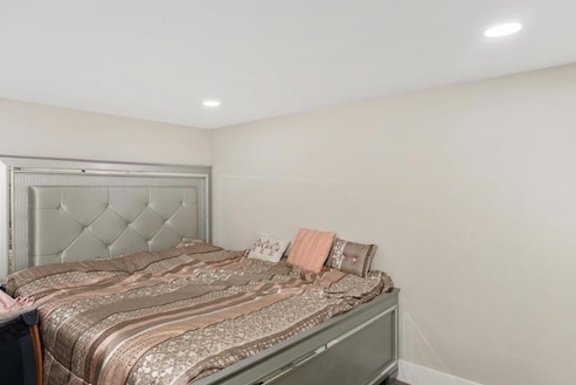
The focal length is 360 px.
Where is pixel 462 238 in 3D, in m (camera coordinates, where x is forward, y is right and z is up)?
(2.73, 1.24, -0.33)

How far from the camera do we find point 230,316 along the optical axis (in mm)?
2084

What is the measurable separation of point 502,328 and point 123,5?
2934 millimetres

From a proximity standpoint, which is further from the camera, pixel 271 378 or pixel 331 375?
pixel 331 375

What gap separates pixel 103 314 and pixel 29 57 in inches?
60.0

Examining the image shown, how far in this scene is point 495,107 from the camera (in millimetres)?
2619

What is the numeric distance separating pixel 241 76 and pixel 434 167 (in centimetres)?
159

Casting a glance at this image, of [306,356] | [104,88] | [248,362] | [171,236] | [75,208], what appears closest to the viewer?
[248,362]

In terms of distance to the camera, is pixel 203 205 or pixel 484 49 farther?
pixel 203 205

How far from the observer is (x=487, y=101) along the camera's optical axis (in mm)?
2650

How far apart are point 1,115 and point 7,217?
82 cm

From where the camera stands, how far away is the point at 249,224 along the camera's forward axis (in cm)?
403

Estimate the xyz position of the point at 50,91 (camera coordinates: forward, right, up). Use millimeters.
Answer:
(2598, -1791, 757)

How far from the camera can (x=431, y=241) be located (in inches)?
112

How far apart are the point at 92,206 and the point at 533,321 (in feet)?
11.5

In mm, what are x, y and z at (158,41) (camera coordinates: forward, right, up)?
(1815, -667, 770)

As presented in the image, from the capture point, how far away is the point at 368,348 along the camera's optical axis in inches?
103

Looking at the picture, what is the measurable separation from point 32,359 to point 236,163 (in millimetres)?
2743

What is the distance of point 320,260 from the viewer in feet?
10.4

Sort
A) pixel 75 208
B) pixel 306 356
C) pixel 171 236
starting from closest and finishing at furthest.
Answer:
pixel 306 356, pixel 75 208, pixel 171 236

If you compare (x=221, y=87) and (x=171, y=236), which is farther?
(x=171, y=236)

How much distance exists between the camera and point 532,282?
2.49 m

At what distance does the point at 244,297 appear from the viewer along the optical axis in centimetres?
245
